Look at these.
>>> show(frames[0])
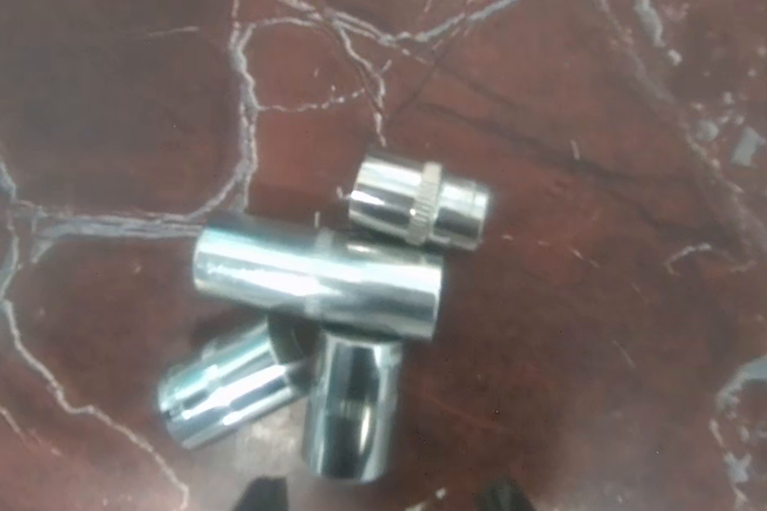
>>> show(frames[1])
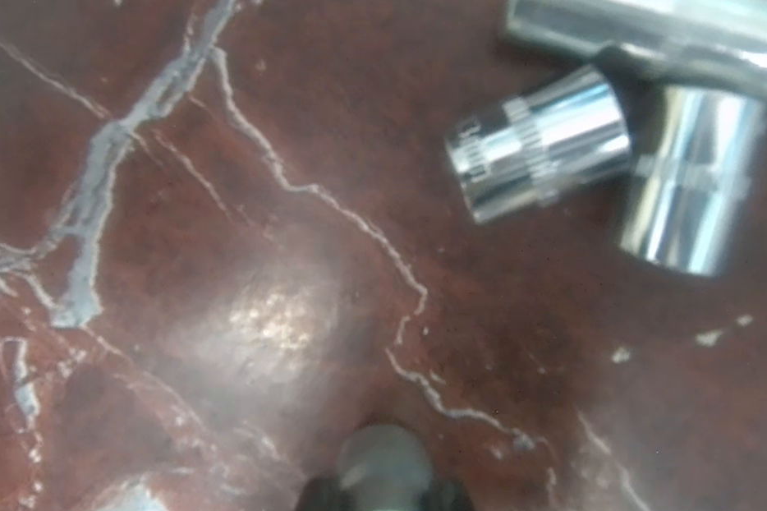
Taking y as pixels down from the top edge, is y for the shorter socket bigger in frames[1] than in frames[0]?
no
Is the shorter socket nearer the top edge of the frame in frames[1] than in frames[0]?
yes
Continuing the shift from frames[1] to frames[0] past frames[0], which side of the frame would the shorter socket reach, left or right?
left
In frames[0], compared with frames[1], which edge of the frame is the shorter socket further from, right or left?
right
